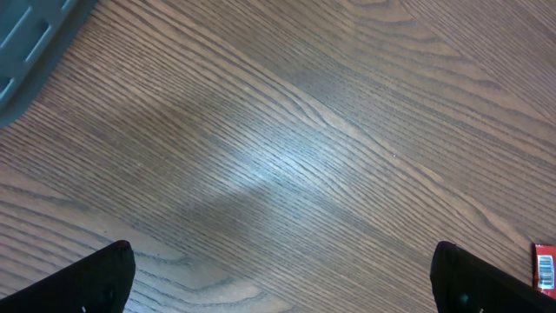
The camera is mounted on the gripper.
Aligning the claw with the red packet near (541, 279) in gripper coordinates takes 274 millimetres to the right and 171 millimetres down.
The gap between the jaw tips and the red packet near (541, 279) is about 350 millimetres.
